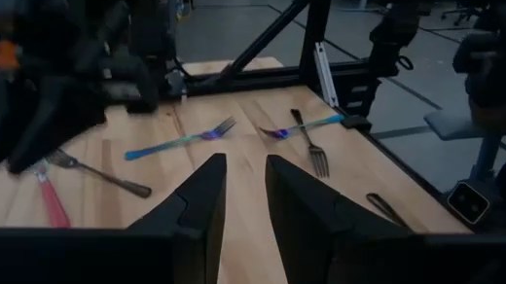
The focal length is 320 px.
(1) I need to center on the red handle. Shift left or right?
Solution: Should be left.
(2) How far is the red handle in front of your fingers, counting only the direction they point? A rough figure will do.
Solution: Around 25 cm forward.
